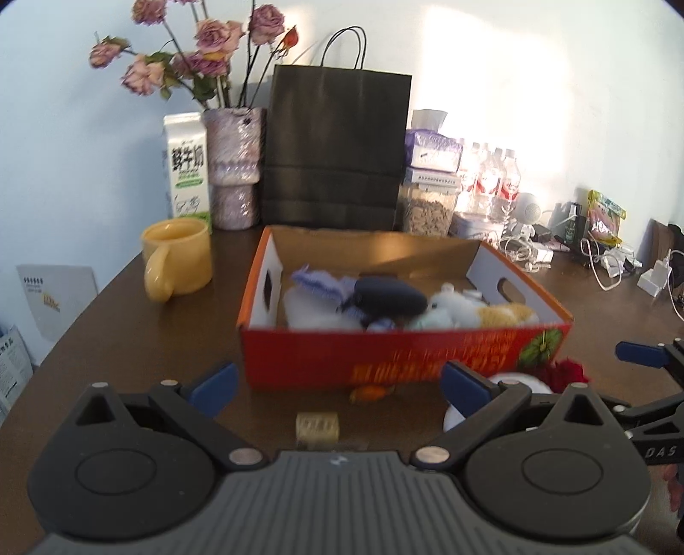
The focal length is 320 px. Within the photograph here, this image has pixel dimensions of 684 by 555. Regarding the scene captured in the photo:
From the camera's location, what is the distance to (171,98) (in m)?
0.553

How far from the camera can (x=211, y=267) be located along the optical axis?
458mm

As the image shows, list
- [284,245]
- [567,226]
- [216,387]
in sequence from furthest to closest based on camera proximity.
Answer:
[567,226], [284,245], [216,387]

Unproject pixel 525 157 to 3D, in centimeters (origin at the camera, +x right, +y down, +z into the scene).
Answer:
(46.9, -32.3, 66.3)

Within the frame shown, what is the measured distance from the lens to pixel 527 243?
63.6 centimetres

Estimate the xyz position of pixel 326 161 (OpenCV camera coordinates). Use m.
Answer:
(-0.025, -0.228, 0.556)

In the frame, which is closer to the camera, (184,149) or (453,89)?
(184,149)

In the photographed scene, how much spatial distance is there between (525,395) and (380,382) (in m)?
0.197

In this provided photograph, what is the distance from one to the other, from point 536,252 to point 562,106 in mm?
432

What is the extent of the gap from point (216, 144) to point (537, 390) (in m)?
0.595

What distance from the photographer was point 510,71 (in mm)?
555

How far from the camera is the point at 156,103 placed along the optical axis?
1.812 feet

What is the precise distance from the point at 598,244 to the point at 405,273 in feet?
2.271

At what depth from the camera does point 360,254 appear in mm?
455

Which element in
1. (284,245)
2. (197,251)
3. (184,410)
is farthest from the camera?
(284,245)

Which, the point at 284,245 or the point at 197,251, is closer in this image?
the point at 197,251

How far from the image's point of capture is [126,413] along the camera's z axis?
0.218 feet

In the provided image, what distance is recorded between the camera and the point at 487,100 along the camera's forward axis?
59.4 centimetres

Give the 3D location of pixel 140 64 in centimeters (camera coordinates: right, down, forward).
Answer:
(-31.1, -34.5, 33.4)

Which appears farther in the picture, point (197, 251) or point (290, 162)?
point (290, 162)

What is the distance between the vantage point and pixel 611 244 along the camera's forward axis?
723 mm

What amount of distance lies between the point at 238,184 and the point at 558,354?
0.591 m
